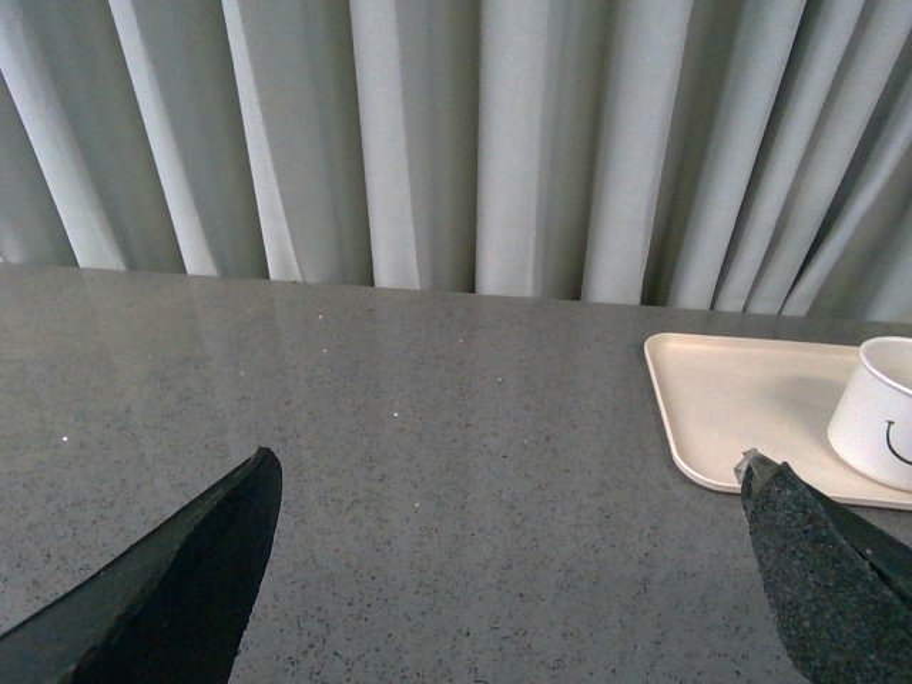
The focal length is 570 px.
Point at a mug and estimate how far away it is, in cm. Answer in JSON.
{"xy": [869, 433], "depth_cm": 41.0}
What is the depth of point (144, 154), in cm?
68.9
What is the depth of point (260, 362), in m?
0.575
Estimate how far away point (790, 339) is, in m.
0.620
